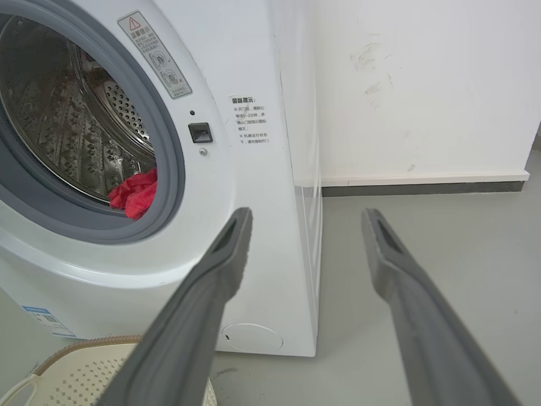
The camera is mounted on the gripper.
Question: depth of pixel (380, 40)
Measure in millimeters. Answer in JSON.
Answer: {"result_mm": 701}

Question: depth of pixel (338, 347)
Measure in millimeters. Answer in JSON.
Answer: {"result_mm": 571}

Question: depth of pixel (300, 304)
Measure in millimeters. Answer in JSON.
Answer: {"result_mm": 443}

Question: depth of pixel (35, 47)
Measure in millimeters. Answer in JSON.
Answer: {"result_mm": 492}

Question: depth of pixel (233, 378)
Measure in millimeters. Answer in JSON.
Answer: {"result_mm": 562}

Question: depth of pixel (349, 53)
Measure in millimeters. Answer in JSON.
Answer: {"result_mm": 737}

